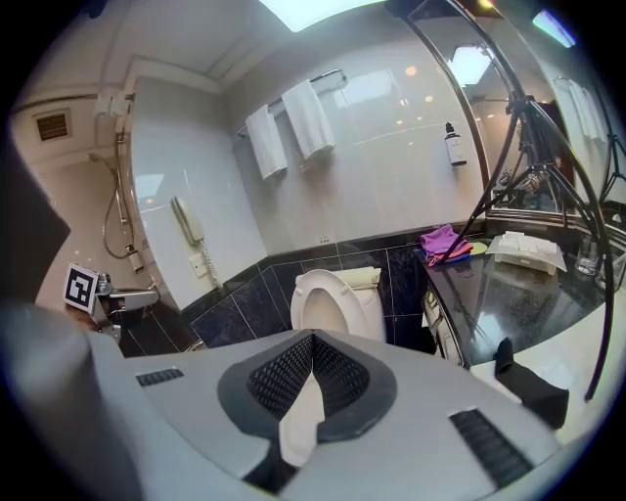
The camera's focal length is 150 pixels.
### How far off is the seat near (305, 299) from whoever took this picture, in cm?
61.4 centimetres

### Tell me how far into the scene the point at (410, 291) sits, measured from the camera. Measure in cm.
65.1 centimetres

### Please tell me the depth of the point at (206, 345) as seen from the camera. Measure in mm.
494 millimetres

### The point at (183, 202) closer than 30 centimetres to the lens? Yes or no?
No

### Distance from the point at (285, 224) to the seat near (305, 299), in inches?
16.3 inches

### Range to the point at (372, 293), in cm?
61.9 centimetres

